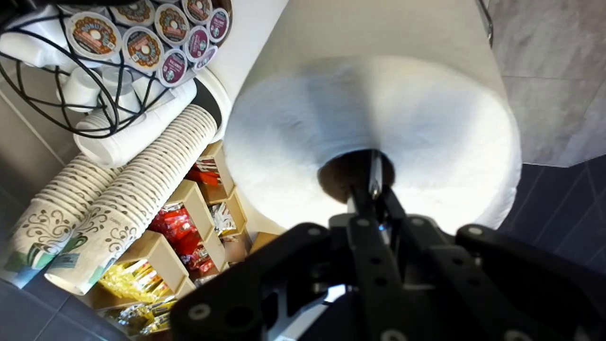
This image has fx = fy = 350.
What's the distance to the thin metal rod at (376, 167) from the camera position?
15.8 centimeters
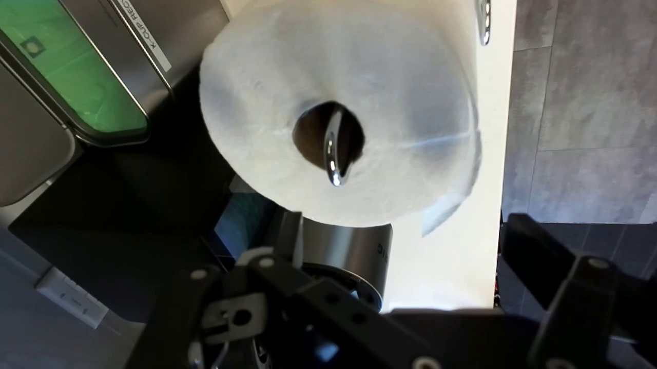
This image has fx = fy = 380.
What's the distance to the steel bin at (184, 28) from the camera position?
43.3 centimeters
